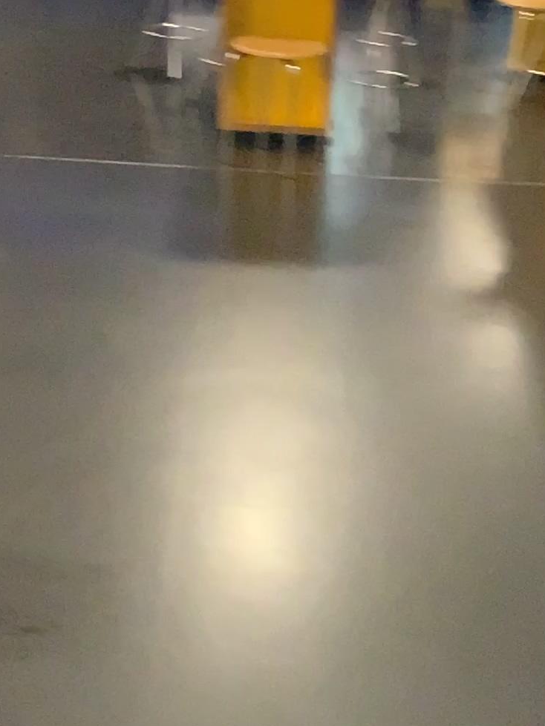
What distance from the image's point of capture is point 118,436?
2.71m

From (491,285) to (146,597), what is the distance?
184 centimetres

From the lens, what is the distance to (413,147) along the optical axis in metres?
4.91

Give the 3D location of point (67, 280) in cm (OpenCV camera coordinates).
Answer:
(-60, -24, 352)

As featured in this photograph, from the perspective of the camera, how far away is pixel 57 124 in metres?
4.97

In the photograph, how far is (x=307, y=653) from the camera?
2066 millimetres

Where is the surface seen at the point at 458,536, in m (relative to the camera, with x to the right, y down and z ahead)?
(0.38, 0.36, 2.42)

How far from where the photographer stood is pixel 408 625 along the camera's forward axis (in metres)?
2.15

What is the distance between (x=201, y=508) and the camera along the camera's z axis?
246cm

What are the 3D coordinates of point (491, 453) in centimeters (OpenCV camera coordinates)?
(51, 21, 273)

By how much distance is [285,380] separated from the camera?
118 inches

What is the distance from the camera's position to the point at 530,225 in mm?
4161

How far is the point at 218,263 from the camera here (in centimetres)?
369
